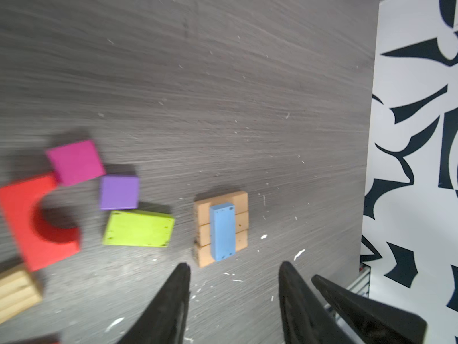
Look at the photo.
How broad is the blue block located at (223, 211), in millimetres?
Answer:
32
The purple block located at (120, 188) to the magenta cube located at (74, 159), how far, in millimetres?
Answer:
41
How long is the blue block located at (223, 211) in reality, in millimetres?
Answer:
64
Q: distance between the tan cube located at (9, 293) and the blue block located at (223, 211), in millimetres?
Answer:
181
Which has the larger depth value, the purple block located at (120, 188) or the blue block located at (223, 211)?
Answer:
blue block
